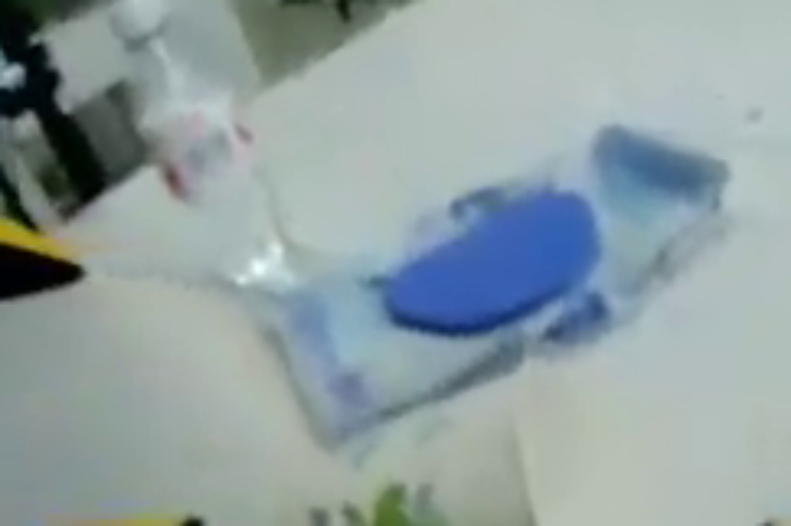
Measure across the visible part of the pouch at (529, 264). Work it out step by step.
Actual size ~ 21.4 cm
Edge pixels: (291, 376), (727, 173)
Size in the image = sqrt((727 - 291)**2 + (376 - 173)**2) = 481 px
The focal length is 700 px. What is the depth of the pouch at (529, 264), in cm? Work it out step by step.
Distance = focal length * actual size / size in the image = 700 * 21.4 / 481 = 31.1 cm
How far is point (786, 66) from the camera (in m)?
0.426
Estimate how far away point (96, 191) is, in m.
0.791
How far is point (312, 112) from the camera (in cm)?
60.6
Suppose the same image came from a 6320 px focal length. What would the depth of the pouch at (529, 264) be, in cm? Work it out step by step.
Distance = focal length * actual size / size in the image = 6320 * 21.4 / 481 = 281.2 cm
